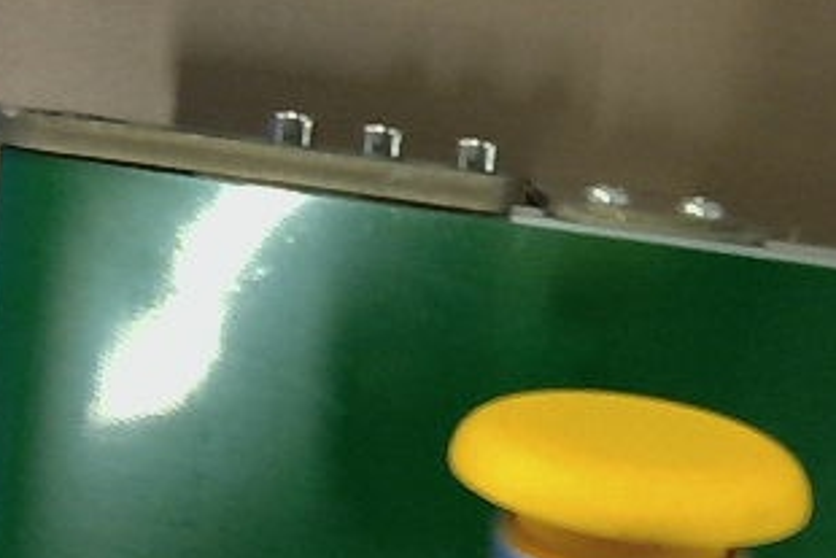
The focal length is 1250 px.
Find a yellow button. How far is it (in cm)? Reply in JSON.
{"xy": [624, 486], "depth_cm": 14.0}
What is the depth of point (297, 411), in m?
0.193
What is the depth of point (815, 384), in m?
0.194
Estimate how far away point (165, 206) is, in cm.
18.8
